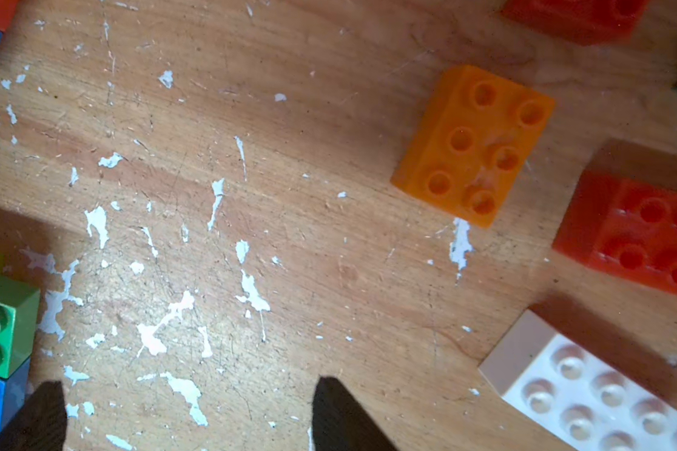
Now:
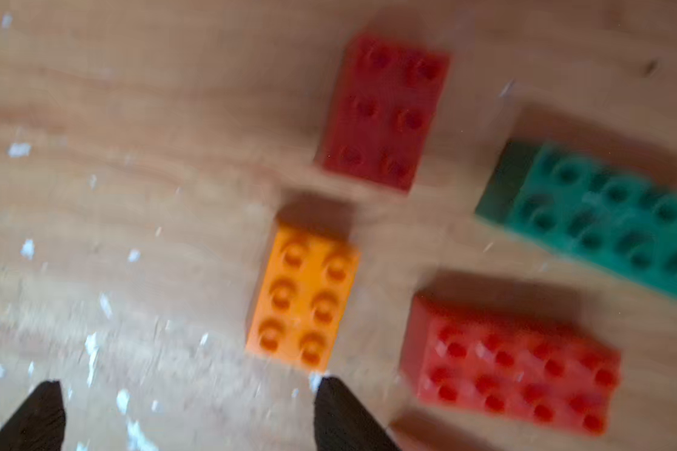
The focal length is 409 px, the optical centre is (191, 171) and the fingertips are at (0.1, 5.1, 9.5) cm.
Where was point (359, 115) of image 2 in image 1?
out of view
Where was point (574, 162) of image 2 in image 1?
out of view
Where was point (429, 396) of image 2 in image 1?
[604, 265]
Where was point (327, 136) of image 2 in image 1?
out of view
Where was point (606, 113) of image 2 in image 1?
out of view
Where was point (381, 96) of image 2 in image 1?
out of view
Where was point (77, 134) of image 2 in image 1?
out of view
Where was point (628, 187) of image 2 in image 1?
out of view
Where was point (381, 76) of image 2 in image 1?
out of view
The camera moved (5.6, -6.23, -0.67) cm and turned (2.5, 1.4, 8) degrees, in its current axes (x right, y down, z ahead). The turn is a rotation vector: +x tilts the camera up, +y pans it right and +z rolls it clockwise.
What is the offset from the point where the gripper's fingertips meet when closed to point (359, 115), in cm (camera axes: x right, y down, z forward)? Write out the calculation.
In image 1: out of view, so can't triangulate
Depth ~ 14.6 cm
Right of the camera = (x - centre x) * depth / focal length = (359 - 191) * 14.6 / 409 = 6.0 cm
Down from the camera = (y - centre y) * depth / focal length = (115 - 171) * 14.6 / 409 = -2.0 cm
Offset = (right, down, depth) - fingertips = (6.0, -2.0, 14.6) - (0.1, 5.1, 9.5) = (5.9, -7.1, 5.1) cm
Between the fingers? no
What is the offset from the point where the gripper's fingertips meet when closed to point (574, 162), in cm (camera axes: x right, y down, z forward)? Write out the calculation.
In image 1: out of view, so can't triangulate
Depth ~ 13.8 cm
Right of the camera = (x - centre x) * depth / focal length = (574 - 191) * 13.8 / 409 = 12.9 cm
Down from the camera = (y - centre y) * depth / focal length = (162 - 171) * 13.8 / 409 = -0.3 cm
Offset = (right, down, depth) - fingertips = (12.9, -0.3, 13.8) - (0.1, 5.1, 9.5) = (12.8, -5.4, 4.3) cm
Between the fingers? no
